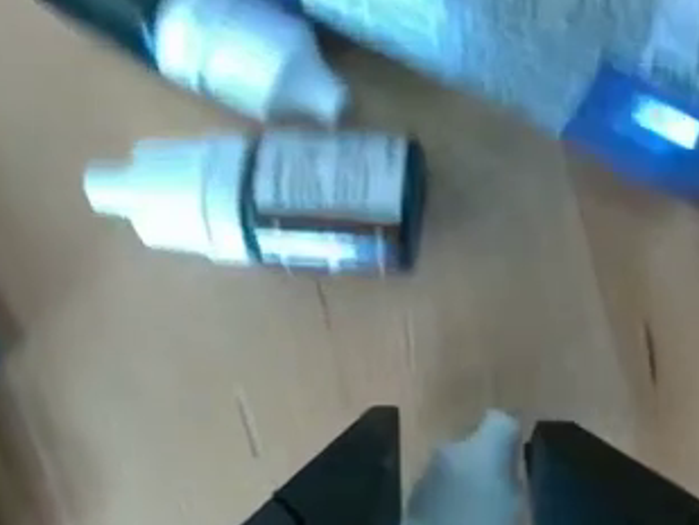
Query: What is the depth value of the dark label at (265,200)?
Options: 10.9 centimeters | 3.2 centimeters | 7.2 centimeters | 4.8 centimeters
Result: 10.9 centimeters
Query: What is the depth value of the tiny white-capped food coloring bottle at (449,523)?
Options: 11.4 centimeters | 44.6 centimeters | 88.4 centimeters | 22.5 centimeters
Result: 11.4 centimeters
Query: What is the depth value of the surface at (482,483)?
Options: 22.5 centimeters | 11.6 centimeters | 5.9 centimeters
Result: 11.6 centimeters
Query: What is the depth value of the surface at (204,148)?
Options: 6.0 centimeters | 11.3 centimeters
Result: 11.3 centimeters
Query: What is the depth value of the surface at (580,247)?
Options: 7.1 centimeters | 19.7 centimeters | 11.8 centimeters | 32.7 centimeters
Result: 11.8 centimeters
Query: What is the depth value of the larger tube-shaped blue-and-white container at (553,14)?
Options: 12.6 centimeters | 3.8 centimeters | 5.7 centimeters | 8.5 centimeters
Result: 8.5 centimeters
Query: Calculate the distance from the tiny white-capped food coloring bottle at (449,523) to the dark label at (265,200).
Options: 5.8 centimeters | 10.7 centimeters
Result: 5.8 centimeters
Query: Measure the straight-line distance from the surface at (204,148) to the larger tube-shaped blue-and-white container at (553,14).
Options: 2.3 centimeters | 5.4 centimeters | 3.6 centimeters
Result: 5.4 centimeters
